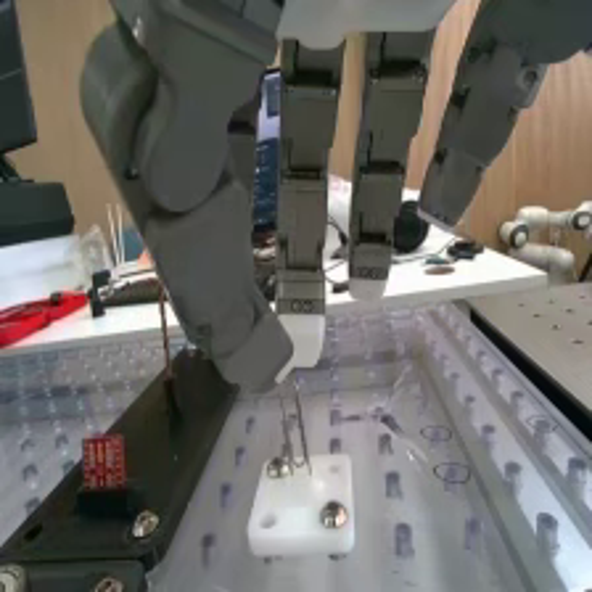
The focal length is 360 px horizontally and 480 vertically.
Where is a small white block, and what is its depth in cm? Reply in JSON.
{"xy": [299, 535], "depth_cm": 13.1}
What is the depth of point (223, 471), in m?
0.179
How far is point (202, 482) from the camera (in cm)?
17.4
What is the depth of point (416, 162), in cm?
238.6
